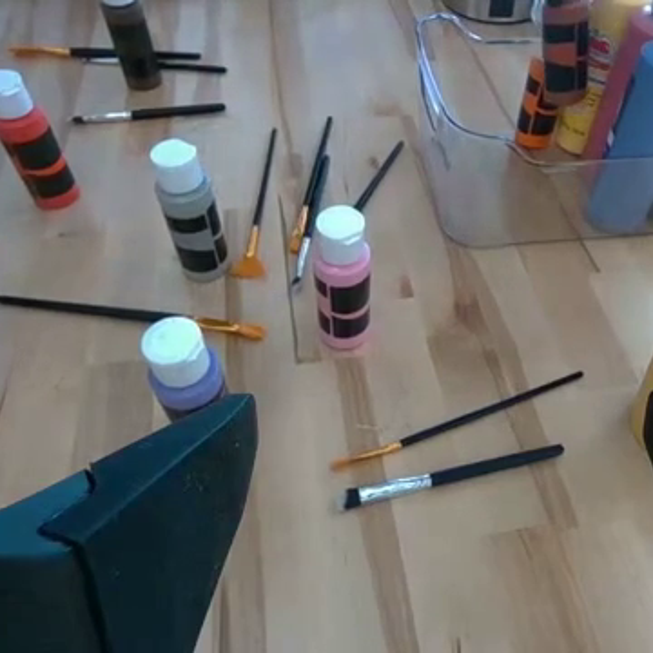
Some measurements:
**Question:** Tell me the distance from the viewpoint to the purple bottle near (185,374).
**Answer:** 26.8 cm

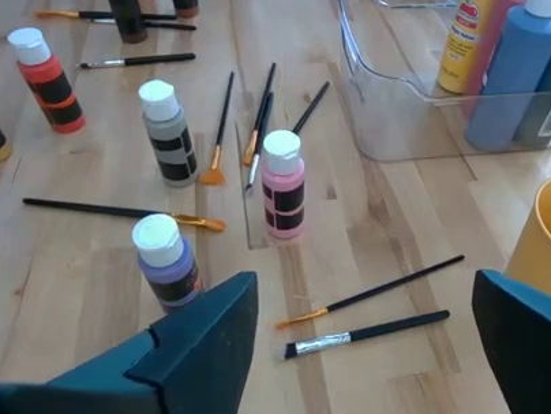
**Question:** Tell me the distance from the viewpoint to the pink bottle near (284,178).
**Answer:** 33.0 cm

